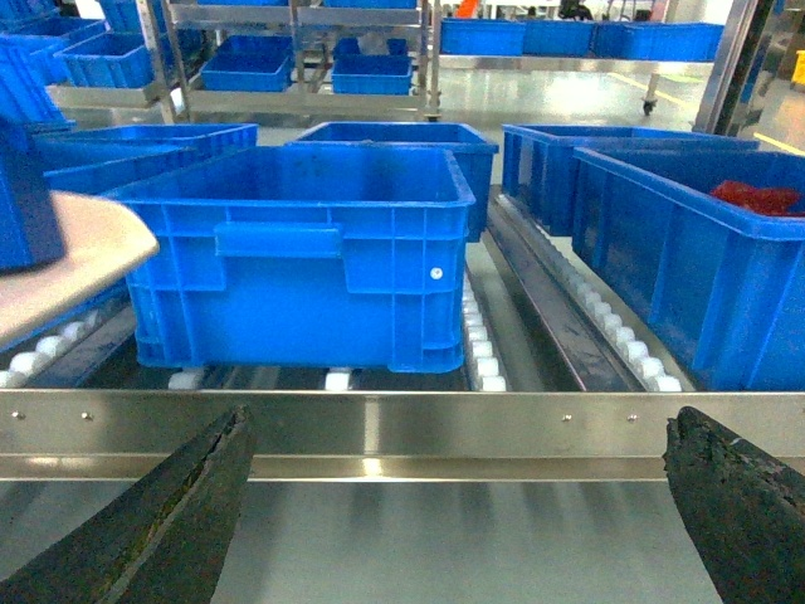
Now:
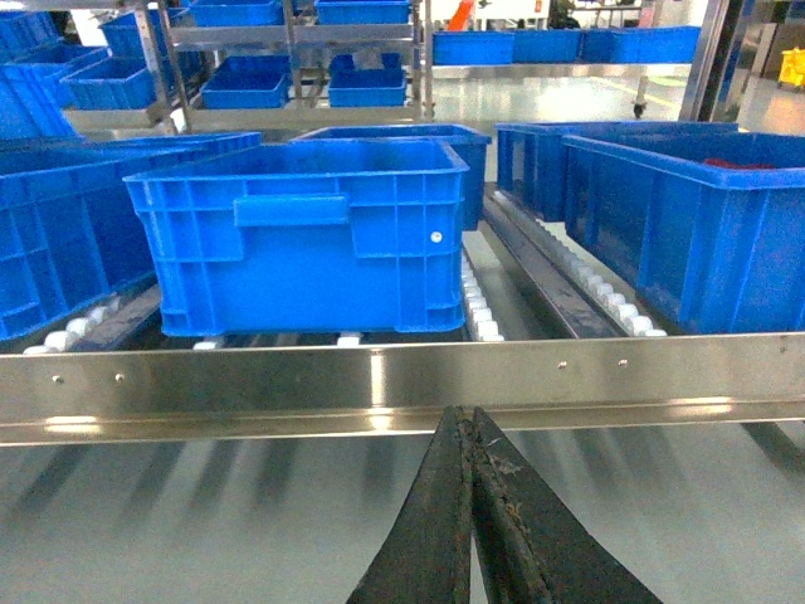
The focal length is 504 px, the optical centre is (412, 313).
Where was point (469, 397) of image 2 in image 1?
[466, 446]
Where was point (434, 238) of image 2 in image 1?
[434, 274]
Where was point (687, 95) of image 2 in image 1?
[705, 98]
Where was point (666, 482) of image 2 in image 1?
[664, 516]
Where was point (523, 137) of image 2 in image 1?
[532, 143]
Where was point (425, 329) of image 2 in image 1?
[421, 368]
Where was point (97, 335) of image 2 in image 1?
[64, 366]
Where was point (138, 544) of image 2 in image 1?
hidden
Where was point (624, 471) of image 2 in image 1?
[622, 502]
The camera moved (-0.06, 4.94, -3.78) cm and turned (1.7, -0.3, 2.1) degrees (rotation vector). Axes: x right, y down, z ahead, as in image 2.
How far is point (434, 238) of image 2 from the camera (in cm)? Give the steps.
Same point in image 1: (434, 274)
Lens distortion: small
With the camera's turn undone = (434, 274) rotated by (-1.7, 0.3, -2.1) degrees = (435, 288)
Disparity in y = 288 - 238 = 50 px
Pixels from centre = 288 - 313 = -25 px
Depth = (focal length * move down - pixels from centre * move ahead) / disparity = (504 * 4.94 - (-25) * (-3.78)) / 50 = (2489.76 - 94.5) / 50 = 2395.26 / 50 = 47.9 cm
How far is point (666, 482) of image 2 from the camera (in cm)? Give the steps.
Same point in image 1: (664, 516)
Lens distortion: small
With the camera's turn undone = (664, 516) rotated by (-1.7, 0.3, -2.1) degrees = (678, 525)
Disparity in y = 525 - 482 = 43 px
Pixels from centre = 525 - 313 = 212 px
Depth = (focal length * move down - pixels from centre * move ahead) / disparity = (504 * 4.94 - 212 * (-3.78)) / 43 = (2489.76 - (-801.36)) / 43 = 3291.12 / 43 = 76.5 cm
